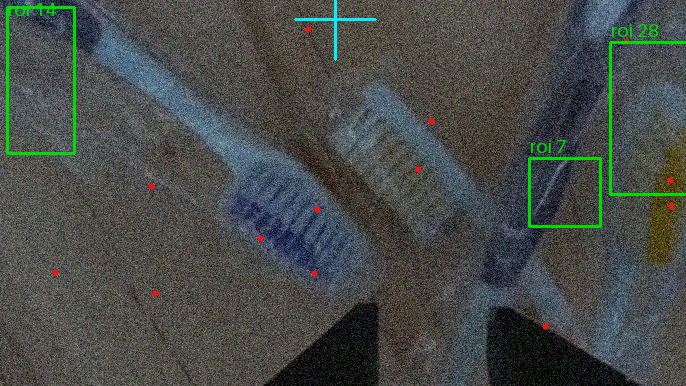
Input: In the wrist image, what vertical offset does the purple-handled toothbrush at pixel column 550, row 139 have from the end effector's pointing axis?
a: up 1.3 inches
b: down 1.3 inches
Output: a
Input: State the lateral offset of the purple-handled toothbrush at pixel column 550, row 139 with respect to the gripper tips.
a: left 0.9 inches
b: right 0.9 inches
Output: b
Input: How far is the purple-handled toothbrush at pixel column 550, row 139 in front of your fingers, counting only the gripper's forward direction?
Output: 0.6 inches.
